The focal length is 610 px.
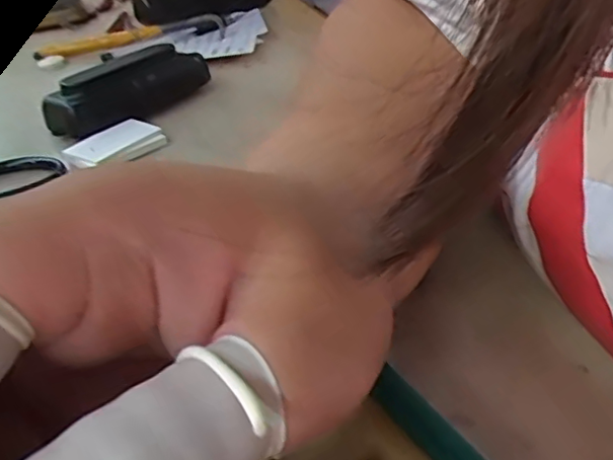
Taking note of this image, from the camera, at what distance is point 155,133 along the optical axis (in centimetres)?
36.0

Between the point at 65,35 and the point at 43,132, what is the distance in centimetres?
20.3

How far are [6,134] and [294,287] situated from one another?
342mm

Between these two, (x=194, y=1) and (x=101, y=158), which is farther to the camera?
(x=194, y=1)

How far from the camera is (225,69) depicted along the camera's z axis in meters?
0.437

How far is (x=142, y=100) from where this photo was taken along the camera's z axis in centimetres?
37.6

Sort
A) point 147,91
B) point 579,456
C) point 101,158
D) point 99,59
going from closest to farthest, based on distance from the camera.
point 579,456, point 101,158, point 147,91, point 99,59

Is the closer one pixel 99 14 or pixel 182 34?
pixel 182 34

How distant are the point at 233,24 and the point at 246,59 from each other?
3.36 inches

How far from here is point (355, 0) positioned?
28.9cm

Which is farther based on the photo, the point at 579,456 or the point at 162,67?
the point at 162,67

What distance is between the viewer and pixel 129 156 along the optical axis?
1.156 ft

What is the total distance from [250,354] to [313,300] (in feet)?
0.049

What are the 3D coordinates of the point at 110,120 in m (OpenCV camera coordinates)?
(-0.117, -0.066, 0.364)

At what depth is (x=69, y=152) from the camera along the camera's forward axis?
34.2 centimetres

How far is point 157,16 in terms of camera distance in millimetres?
515

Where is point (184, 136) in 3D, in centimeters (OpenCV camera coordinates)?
(-7.4, -5.7, 37.0)

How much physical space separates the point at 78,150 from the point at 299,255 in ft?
0.880

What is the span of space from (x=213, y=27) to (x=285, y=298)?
0.456 meters

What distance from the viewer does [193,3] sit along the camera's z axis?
1.779 ft

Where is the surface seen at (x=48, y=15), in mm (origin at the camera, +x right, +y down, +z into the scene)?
(-233, -193, 551)

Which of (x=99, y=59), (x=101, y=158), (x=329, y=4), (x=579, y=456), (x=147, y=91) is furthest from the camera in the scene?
(x=329, y=4)

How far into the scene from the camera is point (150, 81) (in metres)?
0.381
